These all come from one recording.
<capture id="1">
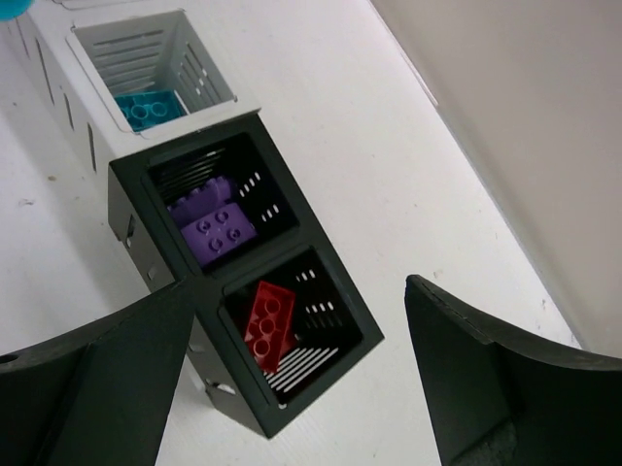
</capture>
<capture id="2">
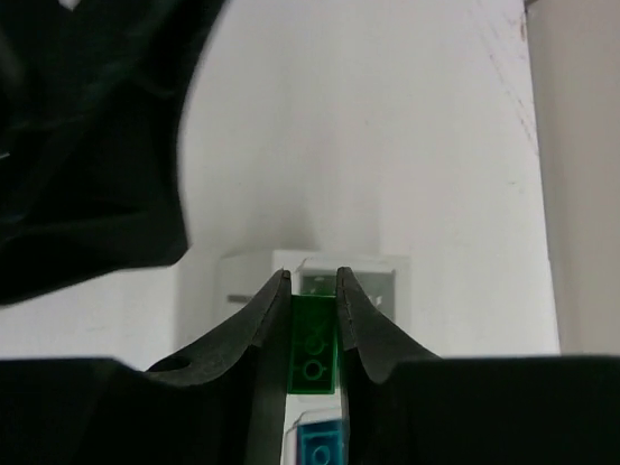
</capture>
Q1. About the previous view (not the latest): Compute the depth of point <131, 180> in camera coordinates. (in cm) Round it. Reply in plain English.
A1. The camera is separated from point <131, 180> by 22 centimeters.

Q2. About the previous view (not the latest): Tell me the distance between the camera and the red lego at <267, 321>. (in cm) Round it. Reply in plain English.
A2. The depth of the red lego at <267, 321> is 30 centimeters.

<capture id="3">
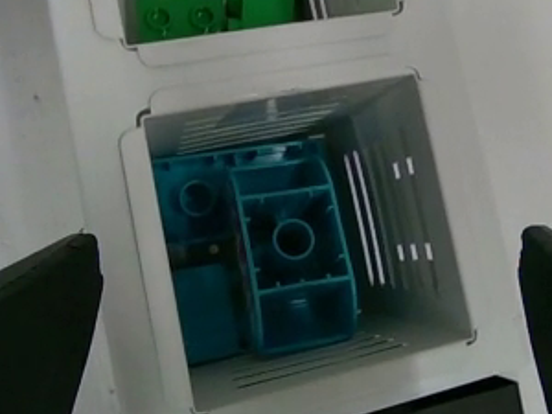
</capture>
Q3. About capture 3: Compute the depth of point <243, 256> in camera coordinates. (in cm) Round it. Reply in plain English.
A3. From where the picture was taken, point <243, 256> is about 23 centimeters away.

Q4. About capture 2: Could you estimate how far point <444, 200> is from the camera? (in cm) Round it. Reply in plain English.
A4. The distance between the lens and point <444, 200> is 52 centimeters.

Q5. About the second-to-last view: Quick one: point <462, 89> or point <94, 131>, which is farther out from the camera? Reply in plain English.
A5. Of point <94, 131> and point <462, 89>, the one sitting further away is point <462, 89>.

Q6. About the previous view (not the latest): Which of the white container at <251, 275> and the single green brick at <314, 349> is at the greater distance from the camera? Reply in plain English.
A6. Ranking the white container at <251, 275> and the single green brick at <314, 349> by depth, the farther comes out as the white container.

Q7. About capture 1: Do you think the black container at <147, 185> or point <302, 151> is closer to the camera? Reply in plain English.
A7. Measured from the camera, the closer of the black container at <147, 185> and point <302, 151> is the black container at <147, 185>.

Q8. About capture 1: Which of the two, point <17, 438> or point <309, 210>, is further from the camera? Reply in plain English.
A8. Measured from the camera, the farther of point <17, 438> and point <309, 210> is point <309, 210>.

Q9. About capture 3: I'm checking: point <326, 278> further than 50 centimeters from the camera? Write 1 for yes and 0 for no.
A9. 0

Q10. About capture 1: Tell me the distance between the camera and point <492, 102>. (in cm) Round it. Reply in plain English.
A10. Point <492, 102> sits 55 centimeters from the camera.

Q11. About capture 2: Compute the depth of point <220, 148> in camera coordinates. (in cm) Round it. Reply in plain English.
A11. The camera's distance to point <220, 148> comes out to 40 centimeters.

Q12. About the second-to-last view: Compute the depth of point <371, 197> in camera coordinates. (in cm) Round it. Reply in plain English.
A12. The camera is separated from point <371, 197> by 47 centimeters.

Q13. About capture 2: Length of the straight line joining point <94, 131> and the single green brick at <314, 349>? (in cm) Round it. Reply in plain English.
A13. The distance from point <94, 131> to the single green brick at <314, 349> is 9 centimeters.

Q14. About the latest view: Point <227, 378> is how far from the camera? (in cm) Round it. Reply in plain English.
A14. The estimated depth of point <227, 378> from the camera is 22 centimeters.

